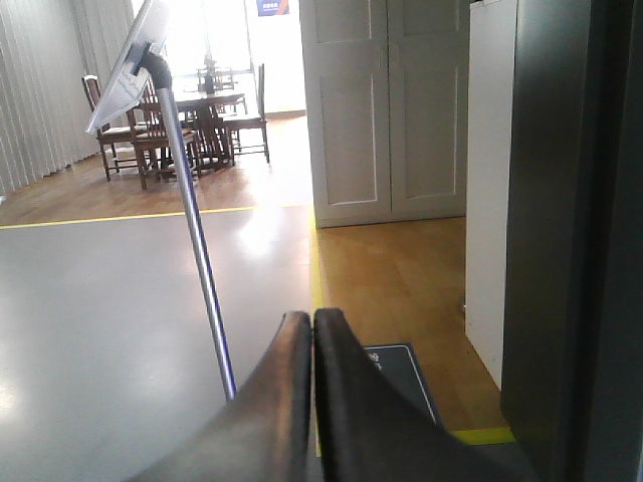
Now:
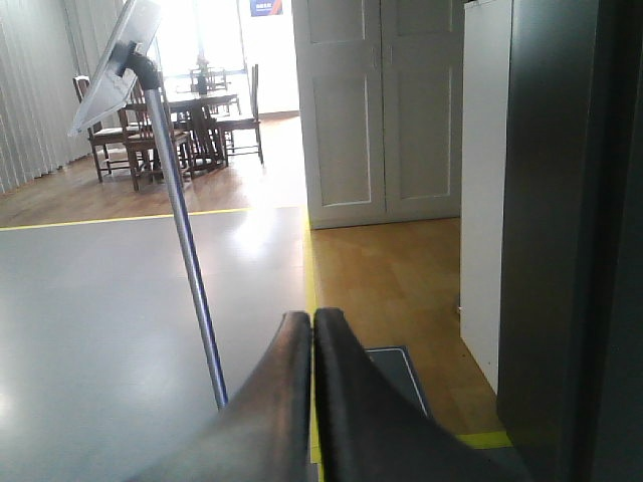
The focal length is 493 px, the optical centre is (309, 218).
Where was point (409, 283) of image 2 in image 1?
[414, 281]
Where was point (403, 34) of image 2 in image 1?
[409, 34]
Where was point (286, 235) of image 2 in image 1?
[293, 233]
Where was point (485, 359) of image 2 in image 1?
[490, 357]
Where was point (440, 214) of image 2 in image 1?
[446, 213]
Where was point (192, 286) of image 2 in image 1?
[203, 284]
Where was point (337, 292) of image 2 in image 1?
[342, 290]
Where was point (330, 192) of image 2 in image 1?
[336, 191]
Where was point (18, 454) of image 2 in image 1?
[29, 446]
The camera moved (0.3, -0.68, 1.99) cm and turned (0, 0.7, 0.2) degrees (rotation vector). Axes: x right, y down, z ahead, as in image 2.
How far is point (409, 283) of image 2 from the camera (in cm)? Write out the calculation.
Match in image 1: (414, 281)
Lens distortion: small
Corrected for the turn = (414, 281) rotated by (0, -0.7, -0.2) degrees = (408, 280)
Disparity in y = 280 - 283 = -3 px, too small to triangulate
Depth ~ 223.1 cm
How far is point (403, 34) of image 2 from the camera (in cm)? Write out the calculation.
Match in image 1: (409, 34)
Lens distortion: small
Corrected for the turn = (409, 34) rotated by (0, -0.7, -0.2) degrees = (402, 34)
Disparity in x = 402 - 403 = -1 px, too small to triangulate
Depth ~ 270.5 cm
